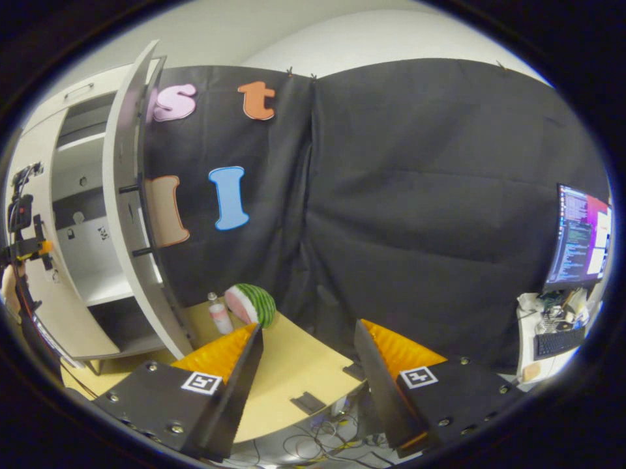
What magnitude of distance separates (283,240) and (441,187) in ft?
1.41

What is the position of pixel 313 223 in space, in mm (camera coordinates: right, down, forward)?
(3, -34, 575)

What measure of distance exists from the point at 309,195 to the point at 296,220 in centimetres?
8.9

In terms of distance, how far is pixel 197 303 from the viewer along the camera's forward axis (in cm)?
46.2

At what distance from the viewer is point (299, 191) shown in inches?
21.87

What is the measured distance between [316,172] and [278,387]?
548 mm

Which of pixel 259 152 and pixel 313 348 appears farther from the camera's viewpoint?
pixel 259 152

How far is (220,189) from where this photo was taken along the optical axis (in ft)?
1.42

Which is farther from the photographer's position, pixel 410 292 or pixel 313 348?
pixel 410 292

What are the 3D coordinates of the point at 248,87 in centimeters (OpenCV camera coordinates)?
(-15.8, -43.2, 38.3)

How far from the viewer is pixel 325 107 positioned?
463 millimetres

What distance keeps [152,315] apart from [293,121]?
1.836 feet

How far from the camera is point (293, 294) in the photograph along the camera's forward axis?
66.9 centimetres

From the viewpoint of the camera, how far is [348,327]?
627 mm

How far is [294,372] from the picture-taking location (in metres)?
0.25

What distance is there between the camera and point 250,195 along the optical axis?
1.587ft

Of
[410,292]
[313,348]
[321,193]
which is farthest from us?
[321,193]

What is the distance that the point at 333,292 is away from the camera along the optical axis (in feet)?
2.07

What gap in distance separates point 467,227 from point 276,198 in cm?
44.6

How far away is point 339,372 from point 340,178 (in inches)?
18.15

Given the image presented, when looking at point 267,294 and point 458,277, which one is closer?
point 458,277

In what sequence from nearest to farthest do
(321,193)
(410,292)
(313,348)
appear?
(313,348), (410,292), (321,193)

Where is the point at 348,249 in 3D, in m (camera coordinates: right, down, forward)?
(0.090, 0.043, 0.512)
